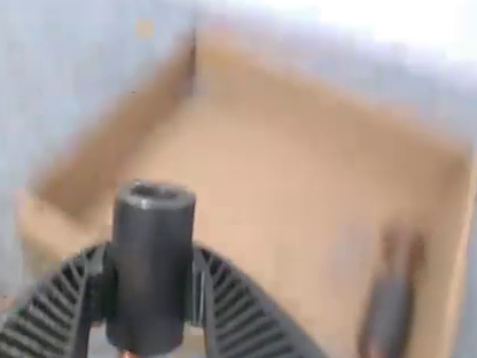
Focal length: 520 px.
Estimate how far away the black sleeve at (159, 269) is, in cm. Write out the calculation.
True span ≈ 1.8 cm
Endpoints: (115, 268), (192, 270)
Span in pixels = √((192 − 115)² + (270 − 268)²) = 77 px
Distance = focal length × true span ÷ span in pixels = 520 × 1.8 ÷ 77 = 12.2 cm
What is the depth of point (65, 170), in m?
0.23
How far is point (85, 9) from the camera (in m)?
0.38
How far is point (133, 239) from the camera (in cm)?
11.4
